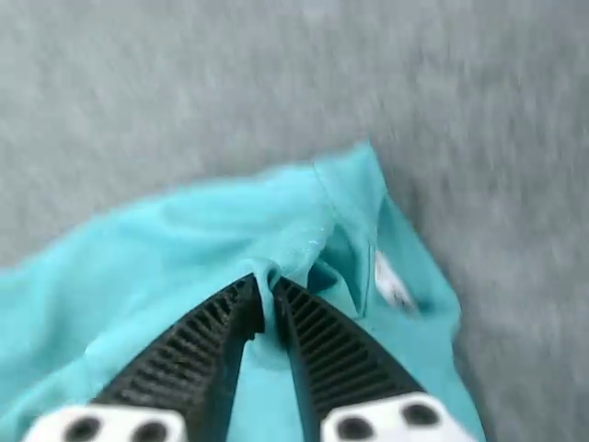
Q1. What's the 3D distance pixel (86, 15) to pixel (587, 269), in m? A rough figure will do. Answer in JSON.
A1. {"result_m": 0.28}

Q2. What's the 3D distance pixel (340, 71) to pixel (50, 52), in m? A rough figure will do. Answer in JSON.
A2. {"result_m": 0.17}

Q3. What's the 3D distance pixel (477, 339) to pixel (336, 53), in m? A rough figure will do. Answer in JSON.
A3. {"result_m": 0.14}

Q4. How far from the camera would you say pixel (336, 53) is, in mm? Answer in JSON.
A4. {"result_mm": 191}

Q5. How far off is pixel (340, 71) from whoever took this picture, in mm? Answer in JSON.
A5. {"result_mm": 191}

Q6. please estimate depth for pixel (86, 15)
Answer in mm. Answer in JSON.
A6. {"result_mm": 236}

